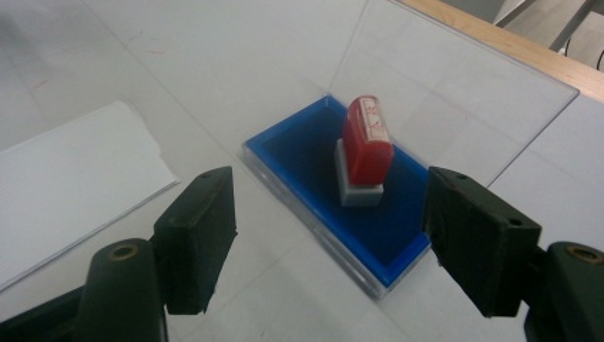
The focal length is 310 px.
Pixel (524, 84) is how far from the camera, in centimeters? 18.5
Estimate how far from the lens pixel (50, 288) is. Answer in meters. 0.173
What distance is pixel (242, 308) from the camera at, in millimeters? 172
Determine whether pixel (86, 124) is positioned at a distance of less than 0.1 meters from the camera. no
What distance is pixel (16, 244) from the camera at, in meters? 0.186
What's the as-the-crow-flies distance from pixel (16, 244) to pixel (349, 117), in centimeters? 21.5
